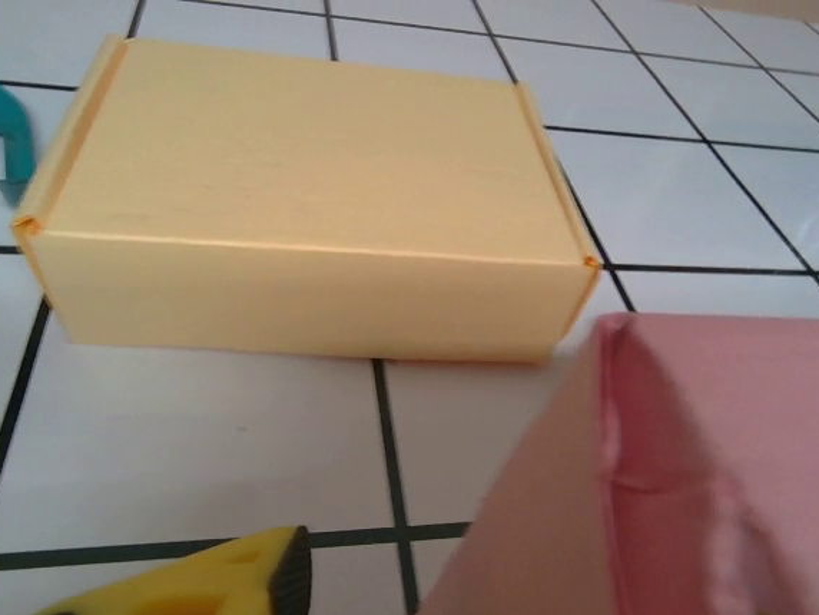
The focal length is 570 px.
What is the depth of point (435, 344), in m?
0.17
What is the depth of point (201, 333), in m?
0.16
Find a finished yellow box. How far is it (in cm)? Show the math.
Position in the image: (307, 215)
Edges: (31, 186), (578, 218)
Size in the image = sqrt((578 - 31)^2 + (218 - 186)^2) = 548 px
Actual size: about 14.8 cm
Distance from the camera = focal length * actual size / size in the image = 570 * 14.8 / 548 = 15.4 cm
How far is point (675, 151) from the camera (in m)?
0.29
